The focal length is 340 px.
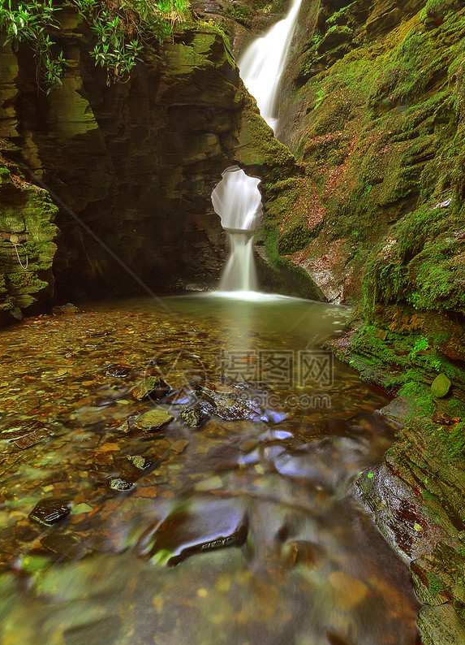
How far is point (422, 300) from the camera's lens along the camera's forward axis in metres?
3.24

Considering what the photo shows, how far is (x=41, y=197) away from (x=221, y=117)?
7.03 meters

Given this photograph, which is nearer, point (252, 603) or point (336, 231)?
point (252, 603)

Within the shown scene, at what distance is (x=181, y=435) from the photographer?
9.90 feet

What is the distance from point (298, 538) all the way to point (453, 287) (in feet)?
7.60

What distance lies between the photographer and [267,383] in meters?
4.19

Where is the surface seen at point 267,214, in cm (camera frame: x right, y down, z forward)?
(128, -363, 1309)

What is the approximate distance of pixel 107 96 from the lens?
9.43 meters

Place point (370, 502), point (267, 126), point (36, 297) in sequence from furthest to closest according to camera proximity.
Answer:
point (267, 126) → point (36, 297) → point (370, 502)

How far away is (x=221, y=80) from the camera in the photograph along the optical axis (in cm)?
1118

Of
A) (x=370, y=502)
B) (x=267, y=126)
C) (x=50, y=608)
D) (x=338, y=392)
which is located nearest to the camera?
(x=50, y=608)

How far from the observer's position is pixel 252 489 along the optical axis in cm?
238

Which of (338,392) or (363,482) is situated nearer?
(363,482)

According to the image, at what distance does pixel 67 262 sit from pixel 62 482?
7654 mm

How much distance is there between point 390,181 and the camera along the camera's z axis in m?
9.34

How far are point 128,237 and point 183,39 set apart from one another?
5.15 m

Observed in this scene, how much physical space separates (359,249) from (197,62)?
258 inches

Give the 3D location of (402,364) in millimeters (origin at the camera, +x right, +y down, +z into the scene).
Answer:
(2050, 548, 4041)

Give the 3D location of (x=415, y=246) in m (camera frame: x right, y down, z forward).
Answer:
(2.20, -0.84, 4.25)

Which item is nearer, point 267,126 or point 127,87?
point 127,87

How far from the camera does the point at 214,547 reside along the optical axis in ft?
6.22

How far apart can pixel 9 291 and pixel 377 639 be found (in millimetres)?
7519

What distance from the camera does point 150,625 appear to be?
1453 mm
